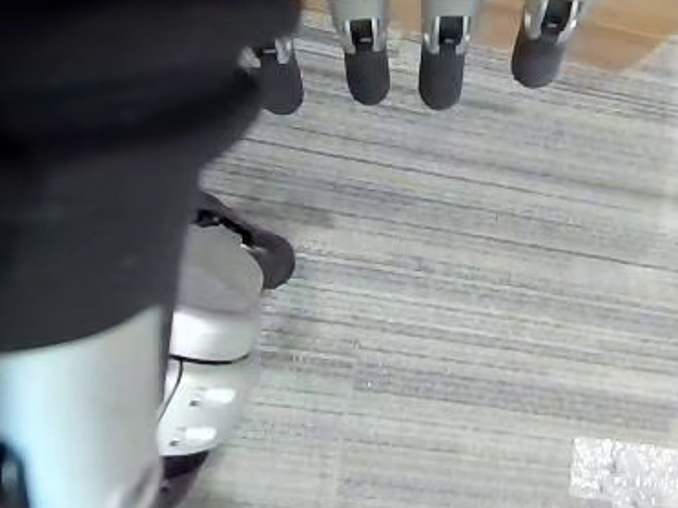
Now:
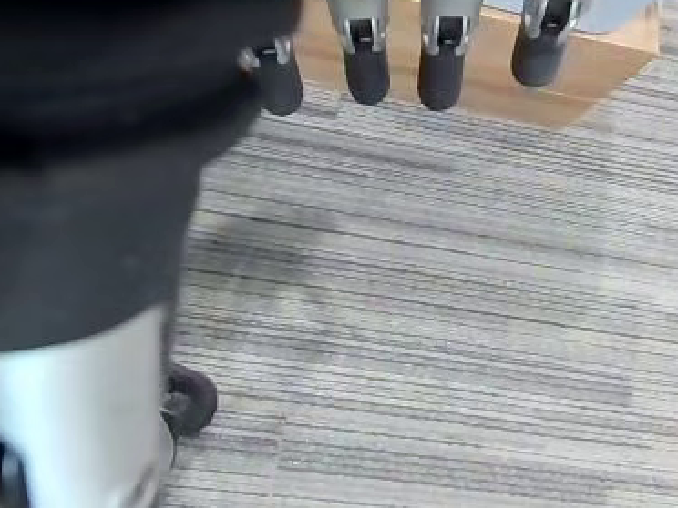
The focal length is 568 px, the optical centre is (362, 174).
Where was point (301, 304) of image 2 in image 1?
[369, 236]
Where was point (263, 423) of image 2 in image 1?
[337, 347]
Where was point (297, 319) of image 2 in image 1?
[366, 250]
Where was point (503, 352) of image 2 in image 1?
[566, 286]
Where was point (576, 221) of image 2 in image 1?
[637, 162]
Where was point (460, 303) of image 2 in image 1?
[524, 238]
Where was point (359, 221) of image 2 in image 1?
[423, 158]
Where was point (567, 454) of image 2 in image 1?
[631, 383]
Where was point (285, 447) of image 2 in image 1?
[359, 369]
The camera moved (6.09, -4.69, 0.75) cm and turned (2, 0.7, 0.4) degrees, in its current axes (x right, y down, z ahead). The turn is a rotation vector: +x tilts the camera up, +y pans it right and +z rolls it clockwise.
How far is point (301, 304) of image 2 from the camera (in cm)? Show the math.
Same point in image 1: (369, 236)
Lens distortion: small
With the camera's turn undone = (369, 236) rotated by (-2, -0.7, -0.4) degrees = (363, 256)
Parallax in x = 363 - 301 = 62 px
Pixels from centre = 363 - 362 = 1 px
Depth = (focal length · move right - pixels from centre · move ahead) / parallax = (568 · 6.09 - 1 · 0.75) / 62 = (3459.12 - 0.75) / 62 = 3458.37 / 62 = 55.8 cm
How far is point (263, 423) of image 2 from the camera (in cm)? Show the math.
Same point in image 1: (337, 347)
Lens distortion: small
With the camera's turn undone = (337, 347) rotated by (-2, -0.7, -0.4) degrees = (331, 369)
Parallax in x = 331 - 263 = 68 px
Pixels from centre = 331 - 362 = -31 px
Depth = (focal length · move right - pixels from centre · move ahead) / parallax = (568 · 6.09 - (-31) · 0.75) / 68 = (3459.12 - (-23.25)) / 68 = 3482.37 / 68 = 51.2 cm
